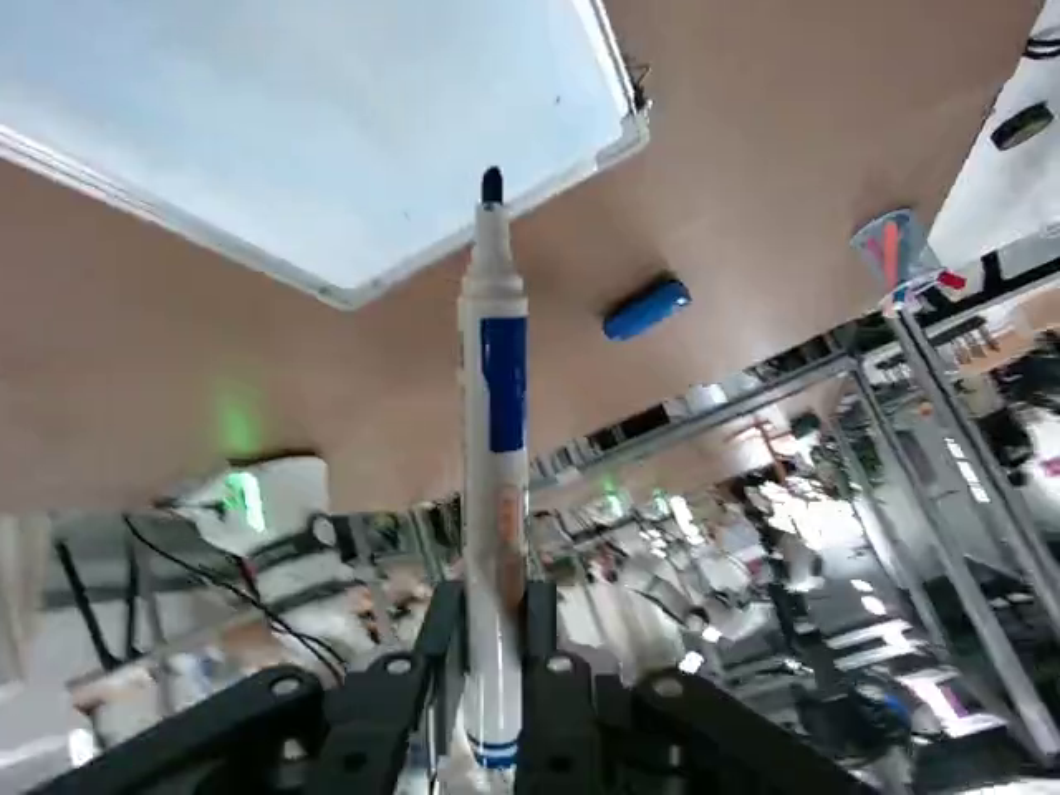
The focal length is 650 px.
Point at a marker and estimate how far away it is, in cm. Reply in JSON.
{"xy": [492, 481], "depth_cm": 13.2}
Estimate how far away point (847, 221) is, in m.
0.82
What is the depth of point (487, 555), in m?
0.14
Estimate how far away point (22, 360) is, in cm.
49.8
